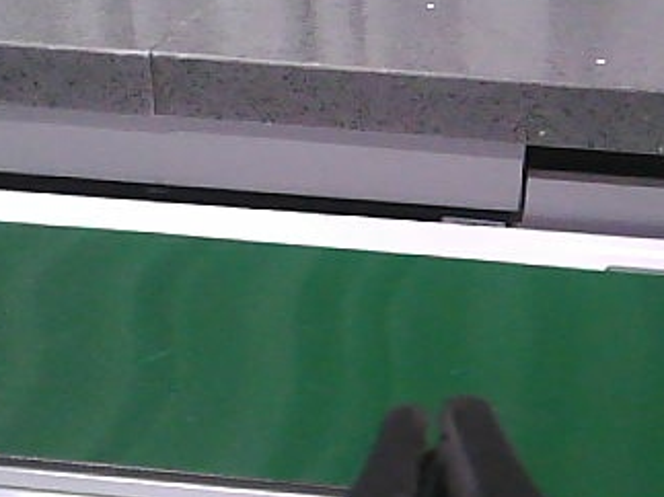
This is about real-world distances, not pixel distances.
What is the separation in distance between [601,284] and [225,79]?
27.9 centimetres

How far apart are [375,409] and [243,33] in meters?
0.367

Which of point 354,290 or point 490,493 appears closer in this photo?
point 490,493

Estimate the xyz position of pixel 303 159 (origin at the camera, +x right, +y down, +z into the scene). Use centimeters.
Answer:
(-1.7, -5.5, 62.0)

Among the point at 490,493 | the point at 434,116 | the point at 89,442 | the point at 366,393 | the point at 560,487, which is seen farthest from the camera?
the point at 434,116

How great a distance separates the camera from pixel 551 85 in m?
0.562

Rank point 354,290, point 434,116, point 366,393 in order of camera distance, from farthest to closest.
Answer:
point 434,116 → point 354,290 → point 366,393

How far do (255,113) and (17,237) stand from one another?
196 mm

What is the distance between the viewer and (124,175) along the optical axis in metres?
0.645

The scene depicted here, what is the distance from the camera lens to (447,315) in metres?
0.385

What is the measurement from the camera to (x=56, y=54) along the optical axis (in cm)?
60.4

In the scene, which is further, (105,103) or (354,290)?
(105,103)

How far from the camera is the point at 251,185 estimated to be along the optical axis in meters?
0.636

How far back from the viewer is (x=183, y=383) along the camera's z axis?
0.346 meters

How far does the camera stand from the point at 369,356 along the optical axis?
360mm

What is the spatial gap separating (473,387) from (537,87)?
0.269 metres

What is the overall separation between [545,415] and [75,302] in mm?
181

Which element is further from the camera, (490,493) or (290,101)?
(290,101)

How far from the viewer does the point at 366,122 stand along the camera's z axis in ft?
1.942

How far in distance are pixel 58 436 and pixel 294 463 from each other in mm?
73

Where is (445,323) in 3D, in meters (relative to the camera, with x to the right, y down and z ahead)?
(0.042, 0.028, 0.379)

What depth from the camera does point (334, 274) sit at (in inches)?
16.29

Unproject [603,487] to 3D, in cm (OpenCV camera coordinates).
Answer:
(8.0, 7.1, 29.6)
